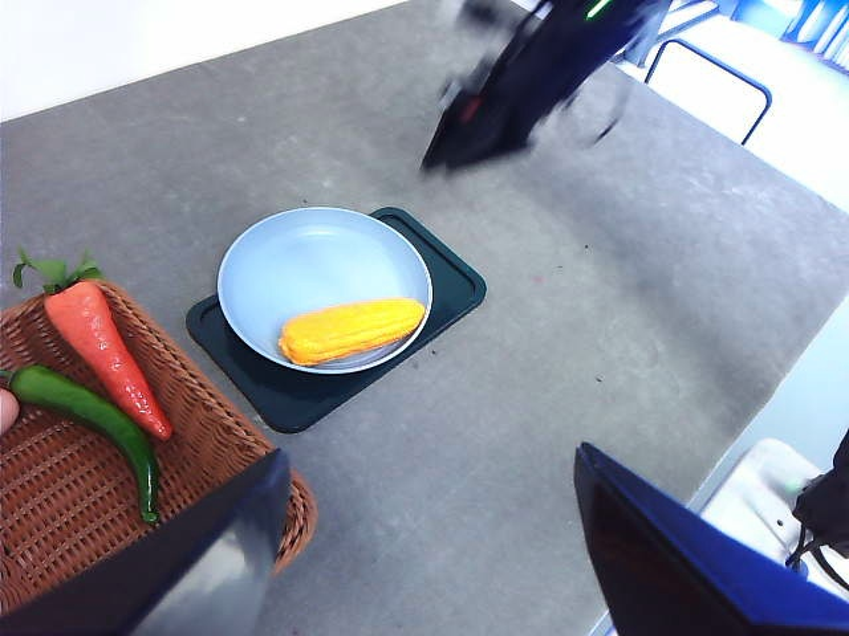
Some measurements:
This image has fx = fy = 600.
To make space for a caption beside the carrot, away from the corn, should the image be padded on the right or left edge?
left
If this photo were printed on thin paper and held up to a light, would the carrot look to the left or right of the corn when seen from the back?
right
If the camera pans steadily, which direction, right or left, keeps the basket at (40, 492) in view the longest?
left
